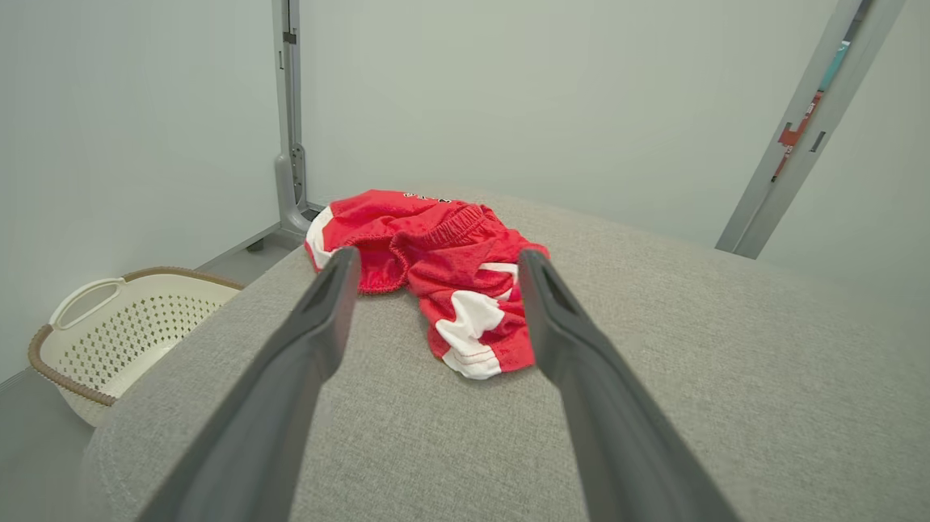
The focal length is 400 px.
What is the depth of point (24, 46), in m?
0.434
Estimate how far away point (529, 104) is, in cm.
77.0
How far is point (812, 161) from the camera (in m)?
0.638
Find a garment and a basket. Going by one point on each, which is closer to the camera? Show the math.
Garment: at (438, 272), depth ≈ 29.4 cm
Basket: at (119, 328), depth ≈ 61.0 cm
Depths: 29.4 < 61.0
Closer to the camera: garment
